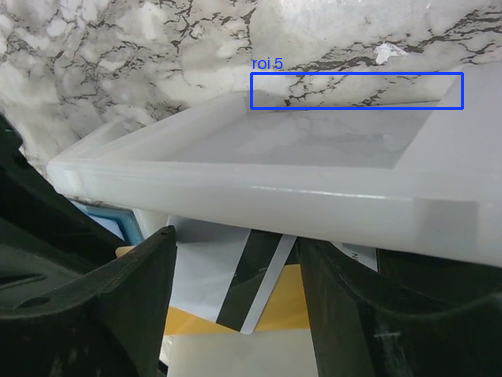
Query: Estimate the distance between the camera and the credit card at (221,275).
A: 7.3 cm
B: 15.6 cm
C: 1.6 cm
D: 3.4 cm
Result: B
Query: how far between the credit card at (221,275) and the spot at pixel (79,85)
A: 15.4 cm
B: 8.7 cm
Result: A
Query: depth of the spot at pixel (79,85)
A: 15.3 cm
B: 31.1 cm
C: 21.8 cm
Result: C
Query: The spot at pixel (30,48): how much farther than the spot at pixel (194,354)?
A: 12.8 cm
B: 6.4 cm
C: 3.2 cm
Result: B
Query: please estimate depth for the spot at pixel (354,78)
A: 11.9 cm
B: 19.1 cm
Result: A
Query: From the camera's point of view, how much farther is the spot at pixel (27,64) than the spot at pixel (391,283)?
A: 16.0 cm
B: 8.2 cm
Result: A
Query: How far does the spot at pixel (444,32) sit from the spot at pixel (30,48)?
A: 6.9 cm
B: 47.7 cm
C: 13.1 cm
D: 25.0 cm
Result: D
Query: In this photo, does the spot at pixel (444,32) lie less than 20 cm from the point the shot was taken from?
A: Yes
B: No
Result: A
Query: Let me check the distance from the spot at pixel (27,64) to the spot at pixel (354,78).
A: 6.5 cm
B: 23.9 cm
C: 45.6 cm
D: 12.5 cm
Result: B
